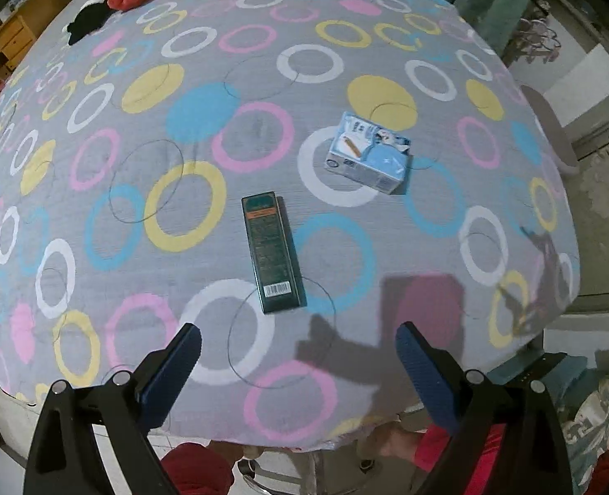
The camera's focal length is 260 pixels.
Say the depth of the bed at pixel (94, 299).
approximately 22.2 cm
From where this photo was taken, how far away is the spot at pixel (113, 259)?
approximately 23.5 cm
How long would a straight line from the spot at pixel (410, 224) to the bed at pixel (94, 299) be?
approximately 38.9 cm
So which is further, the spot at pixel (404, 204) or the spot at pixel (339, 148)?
the spot at pixel (404, 204)
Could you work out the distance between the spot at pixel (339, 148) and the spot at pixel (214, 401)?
approximately 29.5 cm
